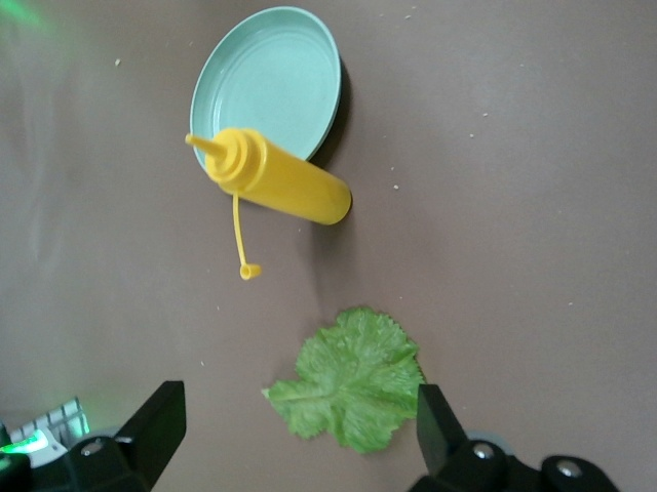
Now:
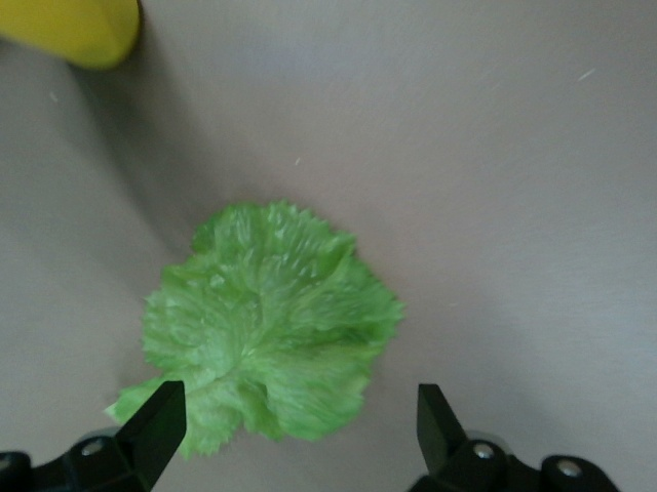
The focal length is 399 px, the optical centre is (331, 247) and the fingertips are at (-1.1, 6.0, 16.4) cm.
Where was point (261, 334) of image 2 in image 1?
[353, 381]
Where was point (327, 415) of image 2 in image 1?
[371, 439]
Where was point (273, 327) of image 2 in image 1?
[360, 379]
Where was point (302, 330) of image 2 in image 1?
[374, 387]
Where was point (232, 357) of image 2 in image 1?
[334, 386]
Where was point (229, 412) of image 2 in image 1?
[322, 418]
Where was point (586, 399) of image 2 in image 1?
out of view
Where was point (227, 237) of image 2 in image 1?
[353, 323]
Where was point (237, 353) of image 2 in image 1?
[337, 386]
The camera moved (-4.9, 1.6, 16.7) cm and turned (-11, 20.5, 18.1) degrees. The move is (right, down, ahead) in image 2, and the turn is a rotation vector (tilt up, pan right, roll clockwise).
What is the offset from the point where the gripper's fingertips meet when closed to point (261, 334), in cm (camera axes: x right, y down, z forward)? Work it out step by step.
Match in image 1: (353, 381)
Lens distortion: small
Corrected for the turn = (353, 381) rotated by (11, -20.5, -18.1) degrees = (240, 312)
Shift in y = 312 − 334 = -22 px
Pixels from centre = 312 − 247 = 65 px
Depth = (focal length × move down − pixels from centre × move ahead) / shift = (399 × 1.6 − 65 × 16.7) / (-22) = (638.4 − 1085.5) / (-22) = -447.1 / (-22) = 20.3 cm
Right of the camera = (x − centre x) × depth / focal length = (261 − 331) × 20.3 / 399 = -3.6 cm
Down from the camera = (y − centre y) × depth / focal length = (334 − 247) × 20.3 / 399 = 4.4 cm
Offset = (right, down, depth) − fingertips = (-3.6, 4.4, 20.3) − (-1.1, 6.0, 16.4) = (-2.5, -1.6, 3.9) cm
Between the fingers? no
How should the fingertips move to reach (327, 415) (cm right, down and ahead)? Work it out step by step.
Match in image 1: (371, 439)
Lens distortion: small
Corrected for the turn = (371, 439) rotated by (11, -20.5, -18.1) degrees = (274, 354)
Shift in y = 354 − 415 = -61 px
Pixels from centre = 354 − 247 = 107 px
Depth = (focal length × move down − pixels from centre × move ahead) / shift = (399 × 1.6 − 107 × 16.7) / (-61) = (638.4 − 1786.9) / (-61) = -1148.5 / (-61) = 18.8 cm
Right of the camera = (x − centre x) × depth / focal length = (327 − 331) × 18.8 / 399 = -0.2 cm
Down from the camera = (y − centre y) × depth / focal length = (415 − 247) × 18.8 / 399 = 7.9 cm
Offset = (right, down, depth) − fingertips = (-0.2, 7.9, 18.8) − (-1.1, 6.0, 16.4) = (0.9, 1.9, 2.4) cm
Between the fingers? no
